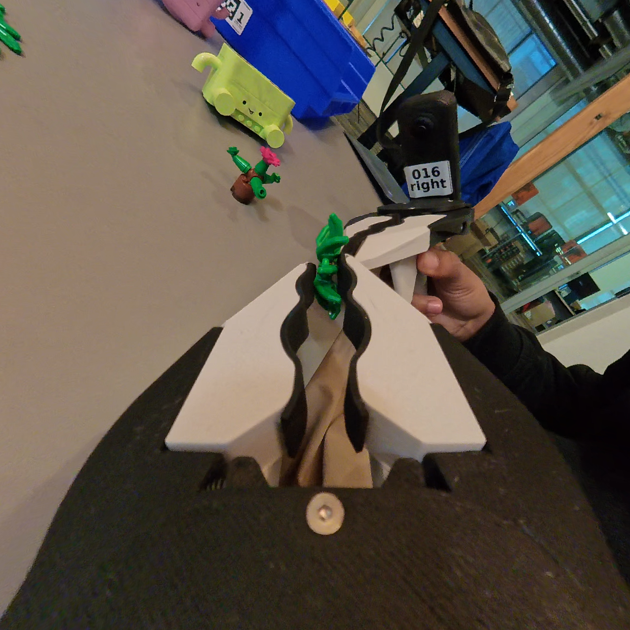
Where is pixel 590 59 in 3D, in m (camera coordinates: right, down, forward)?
(3.806, -3.527, 3.975)

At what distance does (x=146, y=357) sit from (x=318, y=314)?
0.110 meters

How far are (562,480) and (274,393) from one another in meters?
0.059

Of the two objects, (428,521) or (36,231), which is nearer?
(428,521)

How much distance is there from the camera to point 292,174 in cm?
29.7

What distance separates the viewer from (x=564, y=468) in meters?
0.060

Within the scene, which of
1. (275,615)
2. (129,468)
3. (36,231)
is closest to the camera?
(275,615)

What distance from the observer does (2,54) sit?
0.146 meters

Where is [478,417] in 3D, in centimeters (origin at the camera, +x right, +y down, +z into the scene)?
(3.6, 2.2, 6.9)

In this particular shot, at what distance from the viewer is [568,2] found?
138.39 inches

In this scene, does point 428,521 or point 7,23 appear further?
point 7,23

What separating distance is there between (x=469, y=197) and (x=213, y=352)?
2.404 meters

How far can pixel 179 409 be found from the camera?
7.4 cm

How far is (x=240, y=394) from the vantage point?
0.076 meters

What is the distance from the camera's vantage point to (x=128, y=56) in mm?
214

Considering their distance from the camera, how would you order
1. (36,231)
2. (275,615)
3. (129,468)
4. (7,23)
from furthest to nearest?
(7,23)
(36,231)
(129,468)
(275,615)

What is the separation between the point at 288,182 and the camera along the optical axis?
0.935ft

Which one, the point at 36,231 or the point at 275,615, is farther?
the point at 36,231

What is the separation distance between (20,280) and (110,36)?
0.696ft

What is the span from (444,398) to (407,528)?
0.103ft

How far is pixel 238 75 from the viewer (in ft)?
0.777

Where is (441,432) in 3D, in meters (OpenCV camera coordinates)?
(0.027, 0.024, 0.067)

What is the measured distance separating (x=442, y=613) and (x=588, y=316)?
324.6 cm
